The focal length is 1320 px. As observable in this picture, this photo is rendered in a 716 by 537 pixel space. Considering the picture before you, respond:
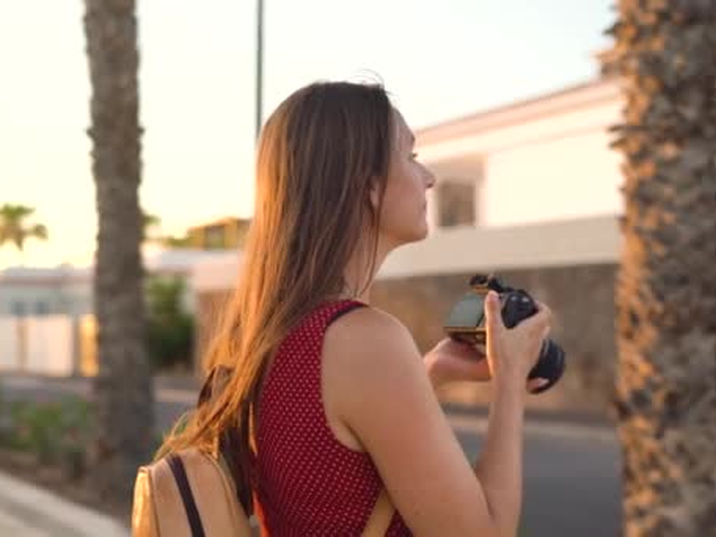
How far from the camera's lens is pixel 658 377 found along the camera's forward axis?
588 cm

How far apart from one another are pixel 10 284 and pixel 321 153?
6324 centimetres

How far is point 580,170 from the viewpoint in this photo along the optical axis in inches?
1108

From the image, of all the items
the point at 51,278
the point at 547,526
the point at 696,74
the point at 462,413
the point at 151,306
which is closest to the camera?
the point at 696,74

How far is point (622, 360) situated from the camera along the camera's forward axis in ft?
20.2

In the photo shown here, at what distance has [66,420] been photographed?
13.8 meters

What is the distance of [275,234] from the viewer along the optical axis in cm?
192

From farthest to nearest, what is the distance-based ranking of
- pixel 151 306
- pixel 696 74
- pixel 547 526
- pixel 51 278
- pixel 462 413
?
pixel 51 278, pixel 151 306, pixel 462 413, pixel 547 526, pixel 696 74

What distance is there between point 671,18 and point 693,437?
1915 millimetres

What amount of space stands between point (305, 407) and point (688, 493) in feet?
14.3

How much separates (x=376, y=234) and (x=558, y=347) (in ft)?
1.16

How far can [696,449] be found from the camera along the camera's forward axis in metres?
5.84

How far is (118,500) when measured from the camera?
11.1 meters

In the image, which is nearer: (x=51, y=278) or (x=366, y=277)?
(x=366, y=277)

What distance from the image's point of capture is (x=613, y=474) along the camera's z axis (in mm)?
14671

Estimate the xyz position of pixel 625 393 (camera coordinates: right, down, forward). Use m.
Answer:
(1.23, 0.57, 6.07)

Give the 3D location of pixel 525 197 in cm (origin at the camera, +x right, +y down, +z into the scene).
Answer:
(377, -161, 2975)

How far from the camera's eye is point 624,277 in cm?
618

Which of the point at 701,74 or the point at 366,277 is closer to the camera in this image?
the point at 366,277

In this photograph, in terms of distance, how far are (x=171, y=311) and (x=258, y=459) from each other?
41064 mm

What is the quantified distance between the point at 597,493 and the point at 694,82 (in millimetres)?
7639

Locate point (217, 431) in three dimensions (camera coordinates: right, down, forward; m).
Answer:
(-0.21, 0.25, 1.98)

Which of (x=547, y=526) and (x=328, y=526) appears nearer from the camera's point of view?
(x=328, y=526)
